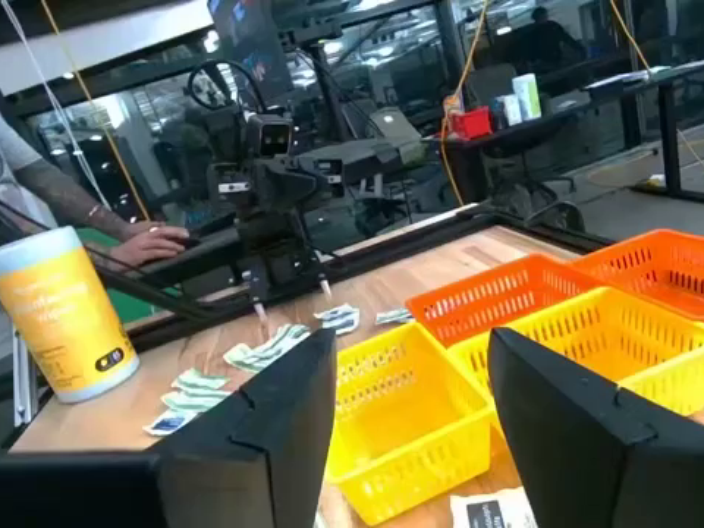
**Question:** Estimate how far point 619,395 lies from point 277,417 in the physical scene. Answer in cm.
**Answer:** 5.1 cm.

**Question:** Which is closest to the camera between point 477,154 and point 619,395?
**Answer:** Point 619,395.

**Question:** Point 393,77 and point 697,239: distance? Answer in cm.
**Answer:** 304.1 cm.

